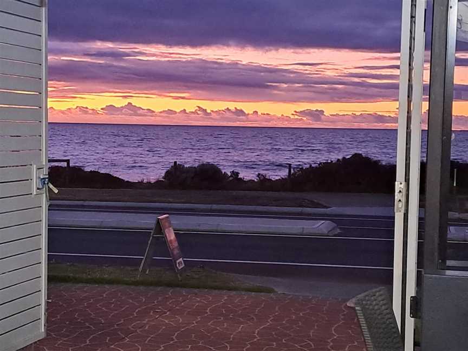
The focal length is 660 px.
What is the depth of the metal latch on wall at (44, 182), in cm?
437.5
